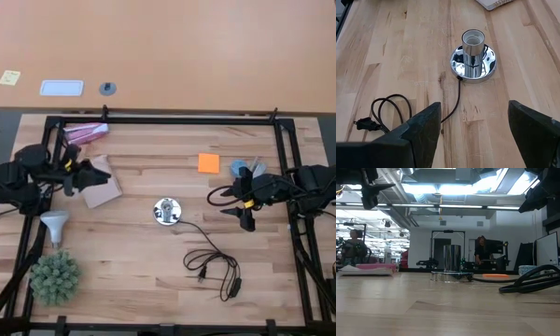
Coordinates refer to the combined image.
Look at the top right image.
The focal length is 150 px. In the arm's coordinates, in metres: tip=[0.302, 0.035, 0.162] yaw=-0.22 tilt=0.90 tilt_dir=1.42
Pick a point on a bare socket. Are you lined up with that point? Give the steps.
Bare socket: pixel (473, 54)
Where the gripper would land if it went straight down: (475, 145)
Error right in the image ≈ 0.004 m
Error up in the image ≈ 0.155 m
Image right, in the arm's axes = (cos(yaw), sin(yaw)) = (cos(-0.22), sin(-0.22)) = (0.976, -0.218)
Image up, in the arm's axes = (-sin(yaw), cos(yaw)) = (0.218, 0.976)
Move = error right × image right + error up × image up = 0.004 × (0.976, -0.218) + 0.155 × (0.218, 0.976) = (0.038, 0.150) m
Target = tip + move = (0.302, 0.035) + (0.038, 0.150) = (0.340, 0.185) m
Distance to move = √(0.038² + 0.150²) = 0.155 m
Lined up (within 0.02 m)? 0.155 ≥ 0.02, so no
